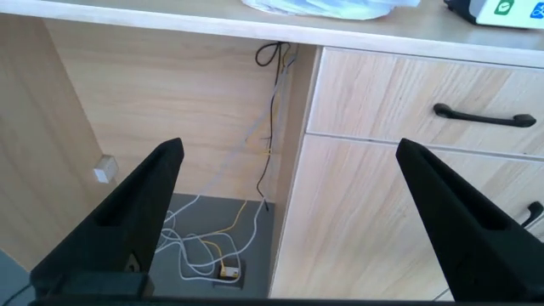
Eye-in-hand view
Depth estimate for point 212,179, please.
46.2 inches.
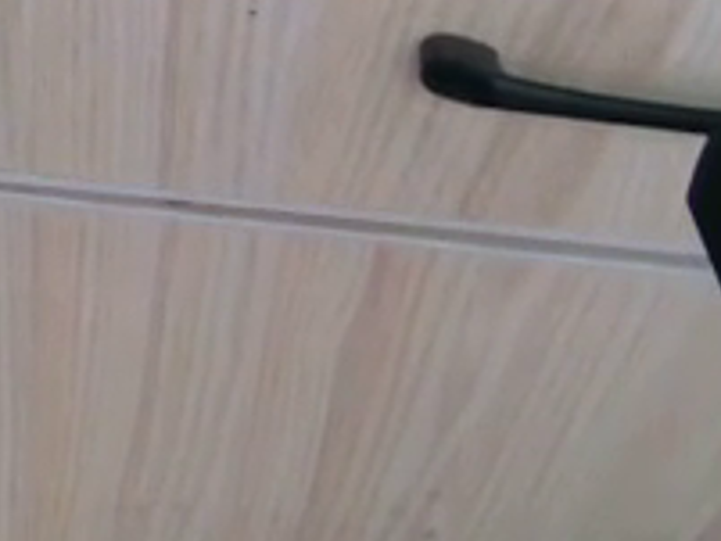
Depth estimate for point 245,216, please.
14.0 inches.
